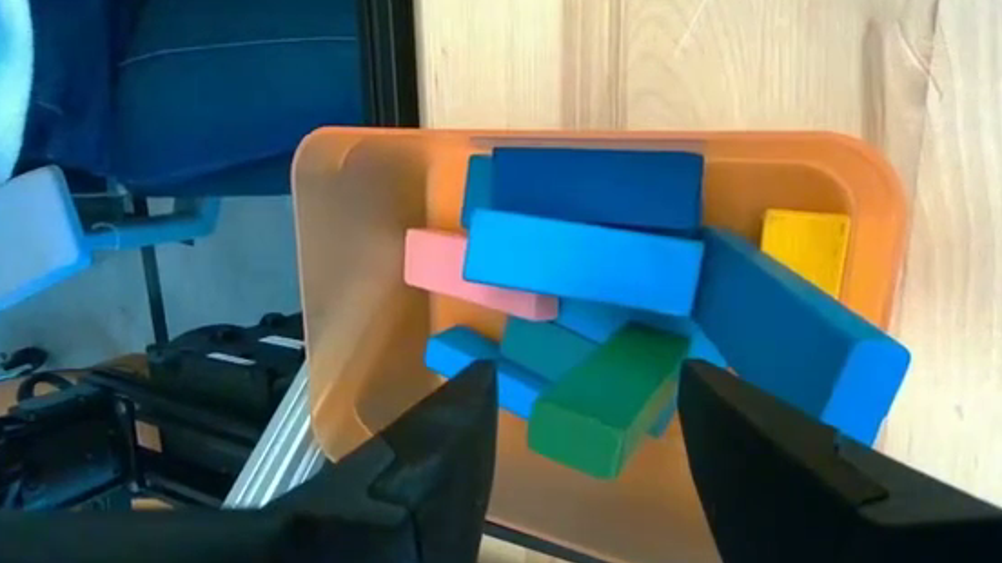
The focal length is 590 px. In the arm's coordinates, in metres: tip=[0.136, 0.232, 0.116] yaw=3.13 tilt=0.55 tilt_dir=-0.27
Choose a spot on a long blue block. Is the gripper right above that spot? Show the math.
Long blue block: at (799, 344)
Going straight down, the gripper lands at: (712, 297)
Error right in the image ~ 0.029 m
Error up in the image ~ -0.001 m
Image right, in the arm's axes = (cos(yaw), sin(yaw)) = (cos(3.13), sin(3.13)) = (-1.000, 0.012)
Image up, in the arm's axes = (-sin(yaw), cos(yaw)) = (-0.012, -1.000)
Move = error right * image right + error up * image up = 0.029 * (-1.000, 0.012) + (-0.001) * (-0.012, -1.000) = (-0.029, 0.001) m
New position = tip + move = (0.136, 0.232) + (-0.029, 0.001) = (0.107, 0.233) m
Distance to move = sqrt((-0.029)**2 + 0.001**2) = 0.029 m
Lined up (within 0.02 m)? 0.029 >= 0.02, so no
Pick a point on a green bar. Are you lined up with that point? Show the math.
Green bar: at (598, 413)
Going straight down, the gripper lands at: (712, 297)
Error right in the image ~ -0.013 m
Error up in the image ~ -0.021 m
Image right, in the arm's axes = (cos(yaw), sin(yaw)) = (cos(3.13), sin(3.13)) = (-1.000, 0.012)
Image up, in the arm's axes = (-sin(yaw), cos(yaw)) = (-0.012, -1.000)
Move = error right * image right + error up * image up = -0.013 * (-1.000, 0.012) + (-0.021) * (-0.012, -1.000) = (0.013, 0.021) m
New position = tip + move = (0.136, 0.232) + (0.013, 0.021) = (0.149, 0.253) m
Distance to move = sqrt(0.013**2 + 0.021**2) = 0.025 m
Lined up (within 0.02 m)? 0.025 >= 0.02, so no
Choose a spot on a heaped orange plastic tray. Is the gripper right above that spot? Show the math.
Heaped orange plastic tray: at (380, 178)
Going straight down, the gripper lands at: (712, 297)
Error right in the image ~ -0.127 m
Error up in the image ~ 0.032 m
Image right, in the arm's axes = (cos(yaw), sin(yaw)) = (cos(3.13), sin(3.13)) = (-1.000, 0.012)
Image up, in the arm's axes = (-sin(yaw), cos(yaw)) = (-0.012, -1.000)
Move = error right * image right + error up * image up = -0.127 * (-1.000, 0.012) + 0.032 * (-0.012, -1.000) = (0.127, -0.034) m
New position = tip + move = (0.136, 0.232) + (0.127, -0.034) = (0.263, 0.198) m
Distance to move = sqrt(0.127**2 + (-0.034)**2) = 0.131 m
Lined up (within 0.02 m)? 0.131 >= 0.02, so no
